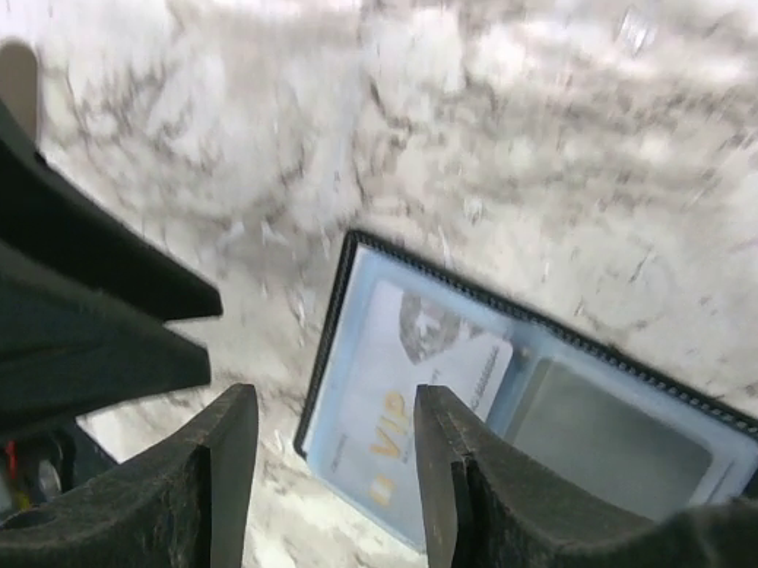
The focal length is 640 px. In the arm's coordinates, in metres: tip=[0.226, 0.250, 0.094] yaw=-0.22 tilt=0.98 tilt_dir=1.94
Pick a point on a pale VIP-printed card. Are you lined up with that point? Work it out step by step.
Pale VIP-printed card: pixel (424, 345)
Going straight down, the gripper lands at: (481, 357)
Offset right in the image ≈ -0.021 m
Offset up in the image ≈ 0.001 m
Image right, in the arm's axes = (cos(yaw), sin(yaw)) = (cos(-0.22), sin(-0.22)) = (0.976, -0.218)
Image up, in the arm's axes = (-sin(yaw), cos(yaw)) = (0.218, 0.976)
Move = offset right * image right + offset up * image up = -0.021 * (0.976, -0.218) + 0.001 * (0.218, 0.976) = (-0.020, 0.006) m
Target = tip + move = (0.226, 0.250) + (-0.020, 0.006) = (0.206, 0.256) m
Length of the move = sqrt((-0.020)^2 + 0.006^2) = 0.021 m
Lined up (within 0.02 m)? 0.021 >= 0.02, so no
